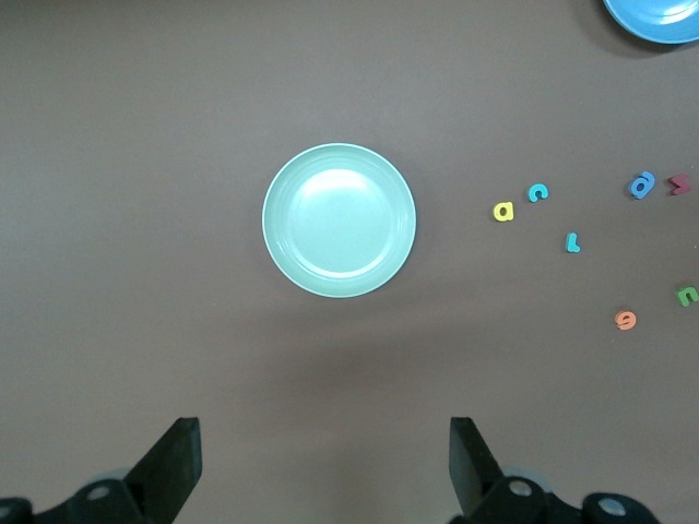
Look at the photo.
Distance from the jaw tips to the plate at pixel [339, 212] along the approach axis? 40.8 centimeters
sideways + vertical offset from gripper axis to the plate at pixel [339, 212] 0.9 centimeters left / 9.9 centimeters up
